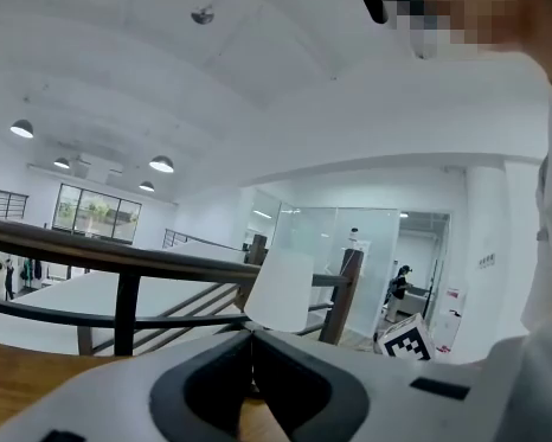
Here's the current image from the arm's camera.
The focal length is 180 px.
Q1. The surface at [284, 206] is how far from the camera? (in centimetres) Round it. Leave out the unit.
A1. 448

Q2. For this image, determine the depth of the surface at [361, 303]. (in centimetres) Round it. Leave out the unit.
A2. 302

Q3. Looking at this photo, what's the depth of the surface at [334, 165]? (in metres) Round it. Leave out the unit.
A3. 1.92

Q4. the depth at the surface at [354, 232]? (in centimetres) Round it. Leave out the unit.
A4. 149

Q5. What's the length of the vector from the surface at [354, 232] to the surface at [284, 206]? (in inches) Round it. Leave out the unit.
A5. 120

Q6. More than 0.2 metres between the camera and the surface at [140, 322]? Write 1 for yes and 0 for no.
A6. 1

